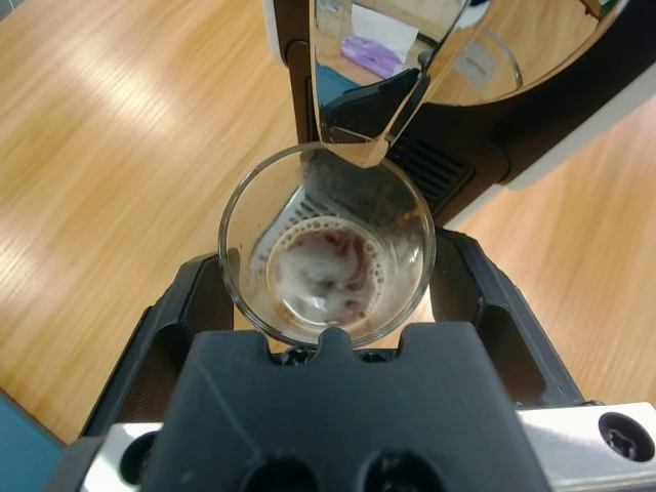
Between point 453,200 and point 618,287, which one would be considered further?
point 618,287

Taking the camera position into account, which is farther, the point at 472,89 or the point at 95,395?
the point at 95,395

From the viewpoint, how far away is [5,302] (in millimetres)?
192

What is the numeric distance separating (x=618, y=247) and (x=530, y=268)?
0.073 meters

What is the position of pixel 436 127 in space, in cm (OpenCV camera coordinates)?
(3.1, -4.2, 9.2)

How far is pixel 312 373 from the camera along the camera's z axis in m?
0.052

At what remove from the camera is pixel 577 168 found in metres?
0.232

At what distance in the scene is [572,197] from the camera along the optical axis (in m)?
0.226

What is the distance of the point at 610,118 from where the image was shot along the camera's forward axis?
0.063 m

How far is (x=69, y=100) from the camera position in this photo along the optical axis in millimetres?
226

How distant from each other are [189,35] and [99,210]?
6.30 inches

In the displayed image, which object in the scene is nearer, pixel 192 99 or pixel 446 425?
pixel 446 425

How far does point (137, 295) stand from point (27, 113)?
17.5 cm

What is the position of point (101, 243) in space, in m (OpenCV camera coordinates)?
(-0.156, -0.015, 0.203)

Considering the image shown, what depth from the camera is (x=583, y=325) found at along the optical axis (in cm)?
20.5

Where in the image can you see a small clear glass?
(325, 246)

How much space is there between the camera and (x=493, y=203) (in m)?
0.223

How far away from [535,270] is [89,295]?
30.0 cm

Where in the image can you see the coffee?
[325, 274]
